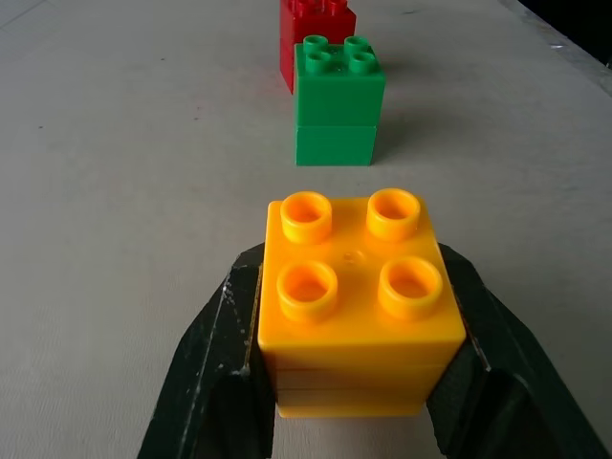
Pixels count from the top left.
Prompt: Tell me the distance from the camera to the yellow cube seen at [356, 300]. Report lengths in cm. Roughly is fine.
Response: Around 6 centimeters

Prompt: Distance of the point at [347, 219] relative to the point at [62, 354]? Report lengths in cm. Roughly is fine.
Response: Around 8 centimeters

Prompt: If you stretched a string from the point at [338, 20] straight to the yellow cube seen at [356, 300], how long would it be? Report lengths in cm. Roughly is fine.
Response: Around 15 centimeters

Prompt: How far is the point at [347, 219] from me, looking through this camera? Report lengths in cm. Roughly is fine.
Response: Around 8 centimeters

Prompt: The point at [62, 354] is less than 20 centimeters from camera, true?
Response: Yes

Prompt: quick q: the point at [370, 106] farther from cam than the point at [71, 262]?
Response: Yes

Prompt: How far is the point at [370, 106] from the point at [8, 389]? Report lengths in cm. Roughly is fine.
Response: Around 14 centimeters

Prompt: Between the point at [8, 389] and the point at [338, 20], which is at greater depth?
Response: The point at [338, 20]

